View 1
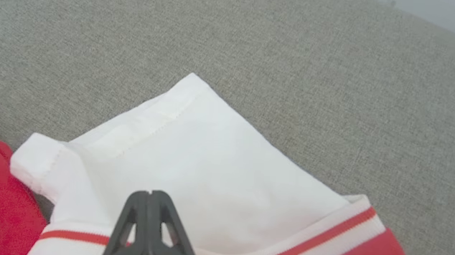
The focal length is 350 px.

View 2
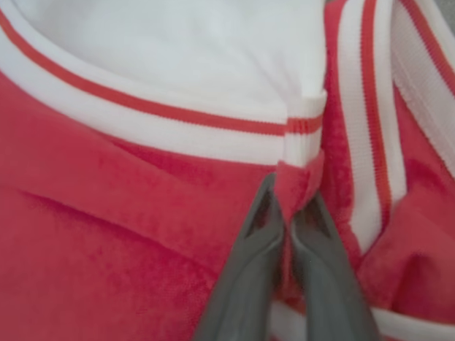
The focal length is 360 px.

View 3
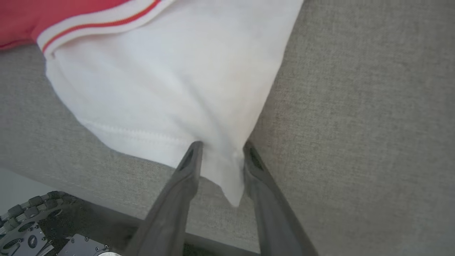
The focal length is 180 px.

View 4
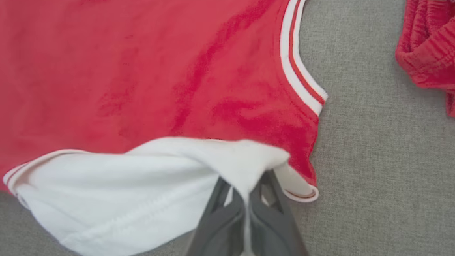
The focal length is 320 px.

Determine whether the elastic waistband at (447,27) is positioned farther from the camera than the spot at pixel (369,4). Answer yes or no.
no
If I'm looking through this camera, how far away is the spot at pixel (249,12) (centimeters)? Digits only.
25.9
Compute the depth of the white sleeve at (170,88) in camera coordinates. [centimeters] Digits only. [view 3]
10.1
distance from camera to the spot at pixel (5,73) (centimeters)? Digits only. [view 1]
19.6
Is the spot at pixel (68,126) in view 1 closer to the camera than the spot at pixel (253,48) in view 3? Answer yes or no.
no
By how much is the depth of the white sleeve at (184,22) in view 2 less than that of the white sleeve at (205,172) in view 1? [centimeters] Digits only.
4.5
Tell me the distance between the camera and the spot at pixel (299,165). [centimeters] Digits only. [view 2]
8.8
